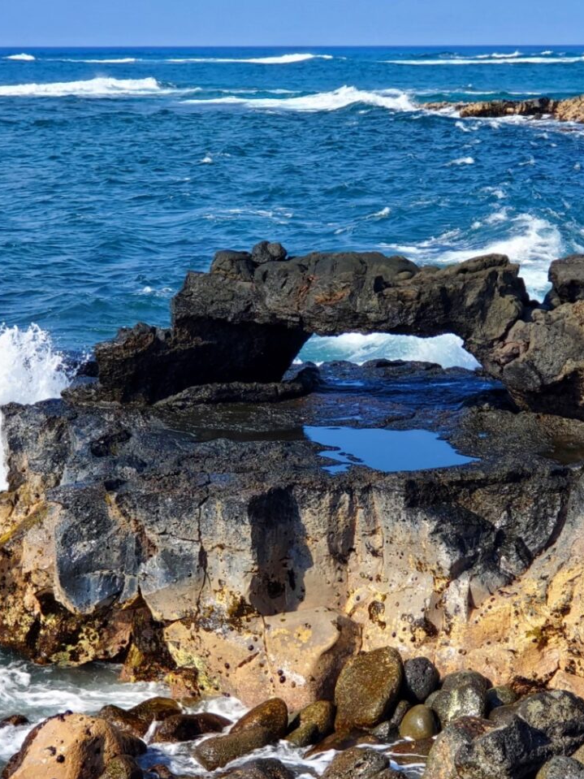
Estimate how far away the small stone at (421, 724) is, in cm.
952.3
